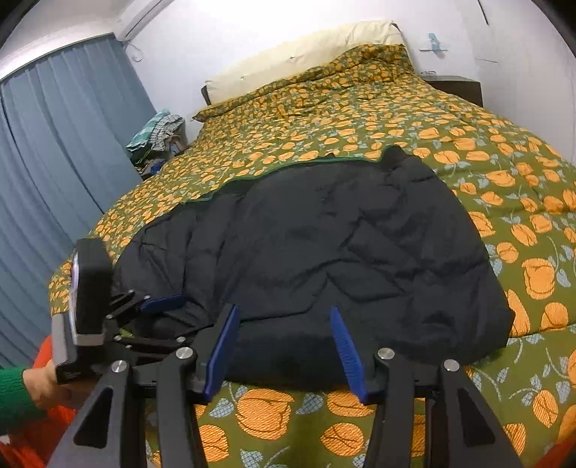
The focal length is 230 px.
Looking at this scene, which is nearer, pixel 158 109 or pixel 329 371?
pixel 329 371

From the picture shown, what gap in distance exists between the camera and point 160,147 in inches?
74.67

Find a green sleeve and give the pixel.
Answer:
[6,396]

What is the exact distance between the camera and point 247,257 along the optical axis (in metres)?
0.213

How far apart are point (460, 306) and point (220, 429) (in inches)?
7.88

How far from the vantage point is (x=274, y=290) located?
18.3 cm

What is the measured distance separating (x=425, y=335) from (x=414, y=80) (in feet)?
4.500

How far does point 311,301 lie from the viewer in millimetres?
164

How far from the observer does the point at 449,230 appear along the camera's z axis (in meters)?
0.163

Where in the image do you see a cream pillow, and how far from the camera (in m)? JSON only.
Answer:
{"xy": [307, 62], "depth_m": 1.259}

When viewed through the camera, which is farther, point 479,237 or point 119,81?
point 119,81

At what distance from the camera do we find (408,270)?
153 mm

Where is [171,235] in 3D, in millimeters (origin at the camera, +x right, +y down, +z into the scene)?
(-185, 0, 332)

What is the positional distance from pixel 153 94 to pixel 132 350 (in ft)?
8.949

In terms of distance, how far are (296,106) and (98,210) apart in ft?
5.676

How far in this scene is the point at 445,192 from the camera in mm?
184

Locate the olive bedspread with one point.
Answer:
(532, 220)

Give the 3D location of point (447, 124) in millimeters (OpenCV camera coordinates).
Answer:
(356, -250, 381)

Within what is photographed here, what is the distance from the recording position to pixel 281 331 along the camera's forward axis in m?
0.151

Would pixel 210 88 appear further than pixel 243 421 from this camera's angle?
Yes
